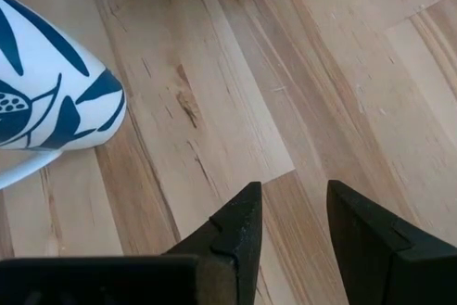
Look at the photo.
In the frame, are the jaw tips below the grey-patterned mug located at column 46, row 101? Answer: yes
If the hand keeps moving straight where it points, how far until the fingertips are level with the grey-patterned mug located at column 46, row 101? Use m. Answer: ~0.058 m
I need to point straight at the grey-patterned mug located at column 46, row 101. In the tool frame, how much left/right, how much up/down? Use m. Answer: left 0.126 m, up 0.021 m
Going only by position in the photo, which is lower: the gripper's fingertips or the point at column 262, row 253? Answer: the point at column 262, row 253
